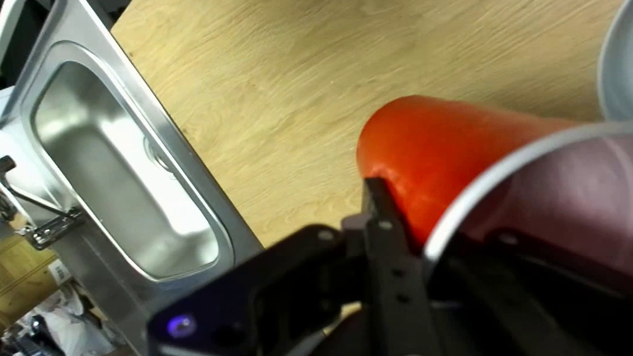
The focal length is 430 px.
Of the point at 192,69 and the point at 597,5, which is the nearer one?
the point at 597,5

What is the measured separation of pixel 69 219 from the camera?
90.2cm

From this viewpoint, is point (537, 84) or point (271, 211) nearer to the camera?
point (537, 84)

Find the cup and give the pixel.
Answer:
(418, 149)

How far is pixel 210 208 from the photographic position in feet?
2.081

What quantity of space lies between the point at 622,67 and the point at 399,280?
12.45 inches

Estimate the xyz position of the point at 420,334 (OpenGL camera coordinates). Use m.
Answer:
(0.018, -0.028, -0.079)

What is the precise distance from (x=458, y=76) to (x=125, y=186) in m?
0.601

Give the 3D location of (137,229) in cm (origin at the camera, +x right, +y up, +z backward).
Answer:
(-33.9, -9.8, -80.6)

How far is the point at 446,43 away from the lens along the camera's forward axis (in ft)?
1.197

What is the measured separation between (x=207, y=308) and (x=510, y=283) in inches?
2.62

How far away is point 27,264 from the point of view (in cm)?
104.3

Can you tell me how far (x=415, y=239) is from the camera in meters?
0.128

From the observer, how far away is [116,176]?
74.5cm

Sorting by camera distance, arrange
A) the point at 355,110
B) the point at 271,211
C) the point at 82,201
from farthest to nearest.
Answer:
the point at 82,201 → the point at 271,211 → the point at 355,110

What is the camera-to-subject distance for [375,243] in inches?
4.65

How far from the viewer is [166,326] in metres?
0.088

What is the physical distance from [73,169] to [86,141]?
0.272 ft

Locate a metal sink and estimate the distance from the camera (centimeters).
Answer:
(119, 172), 73.4 centimeters
